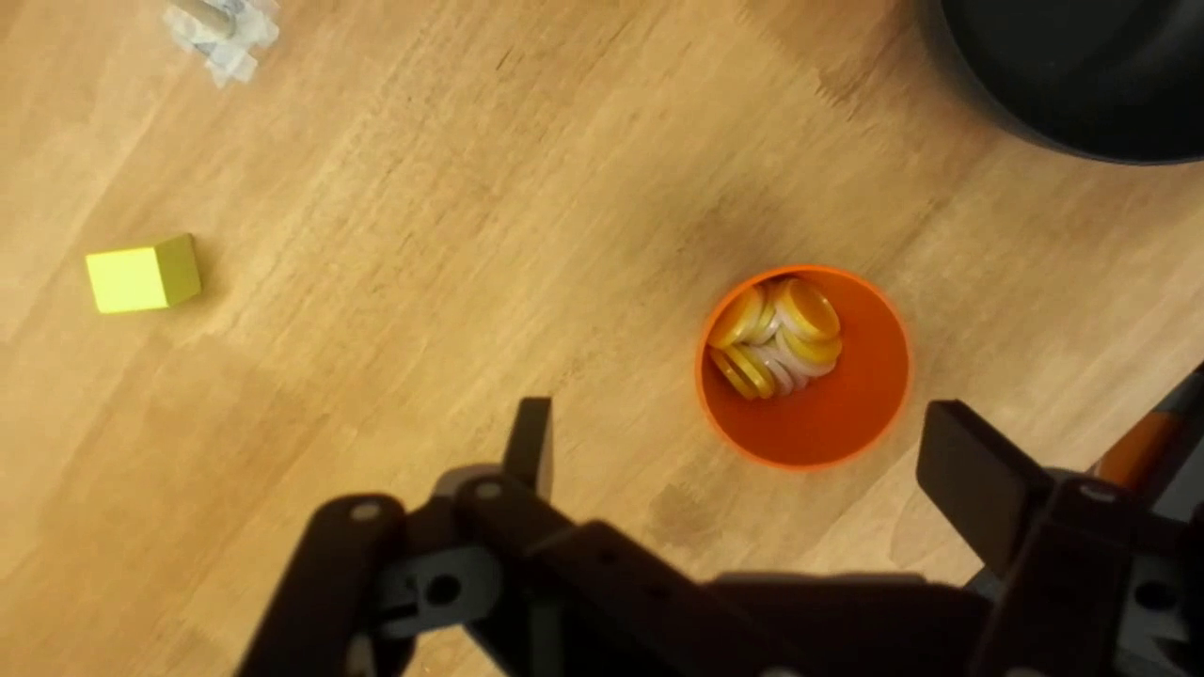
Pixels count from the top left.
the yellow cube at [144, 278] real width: 2.8 cm.
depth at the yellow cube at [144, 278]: 31.8 cm.
